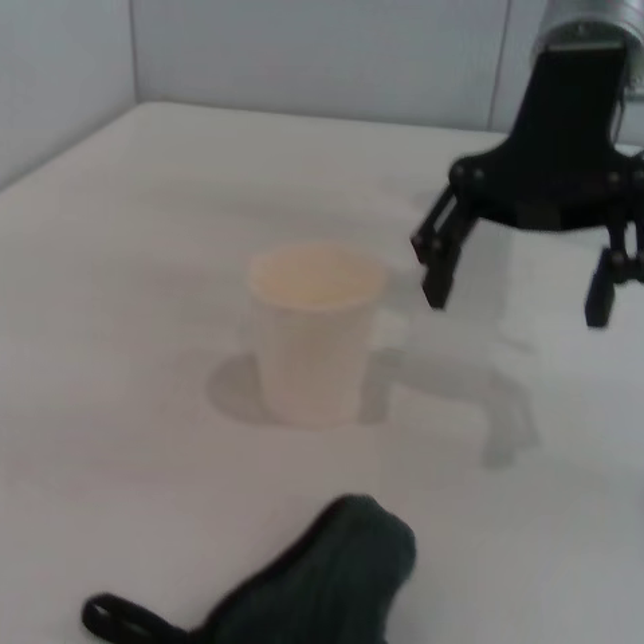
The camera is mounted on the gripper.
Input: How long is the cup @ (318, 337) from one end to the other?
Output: 0.098 metres.
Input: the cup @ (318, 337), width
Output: 0.060 metres.
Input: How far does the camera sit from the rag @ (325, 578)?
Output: 0.319 metres.
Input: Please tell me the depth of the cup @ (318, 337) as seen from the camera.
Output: 0.394 metres.
